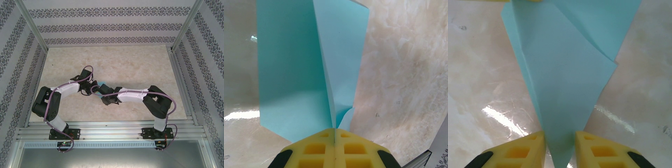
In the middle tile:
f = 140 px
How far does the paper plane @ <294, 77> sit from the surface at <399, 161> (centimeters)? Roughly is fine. 40 cm
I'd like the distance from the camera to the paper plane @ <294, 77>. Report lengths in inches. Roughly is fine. 4 in
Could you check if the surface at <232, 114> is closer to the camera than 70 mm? Nope
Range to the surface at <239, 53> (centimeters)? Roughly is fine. 8 cm
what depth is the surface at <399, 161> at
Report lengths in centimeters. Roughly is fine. 37 cm
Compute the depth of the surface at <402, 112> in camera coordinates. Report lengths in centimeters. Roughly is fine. 26 cm
